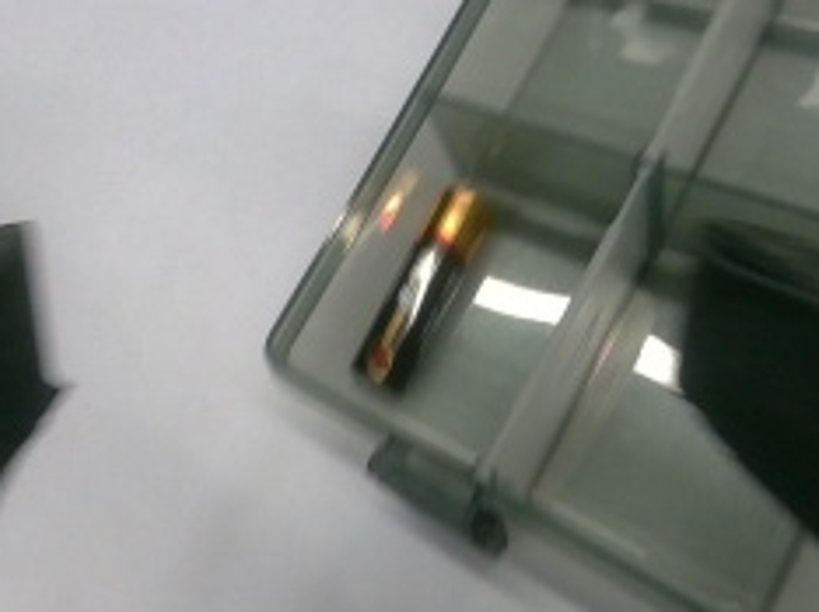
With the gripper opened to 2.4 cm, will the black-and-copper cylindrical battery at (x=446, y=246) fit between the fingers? yes
